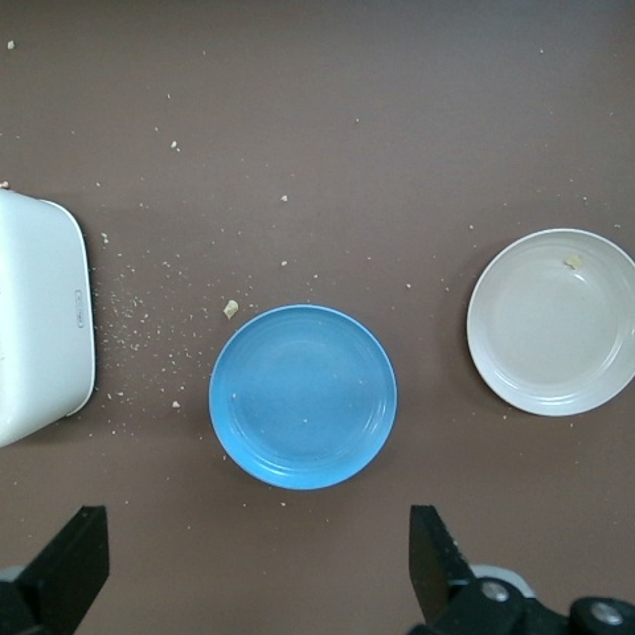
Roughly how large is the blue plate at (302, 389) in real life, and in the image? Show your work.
Physical span ≈ 19.7 cm
Opposite edges: (209, 397), (396, 397)
Apparent span = 396 - 209 = 187 px
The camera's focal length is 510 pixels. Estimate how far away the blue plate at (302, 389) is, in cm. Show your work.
Distance from the camera = focal length · physical span / apparent span = 510 · 19.7 / 187 = 53.7 cm
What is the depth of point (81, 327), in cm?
51.3
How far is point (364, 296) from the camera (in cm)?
55.5
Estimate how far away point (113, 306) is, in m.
0.56
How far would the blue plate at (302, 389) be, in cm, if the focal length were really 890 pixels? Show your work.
Distance from the camera = focal length · physical span / apparent span = 890 · 19.7 / 187 = 93.8 cm
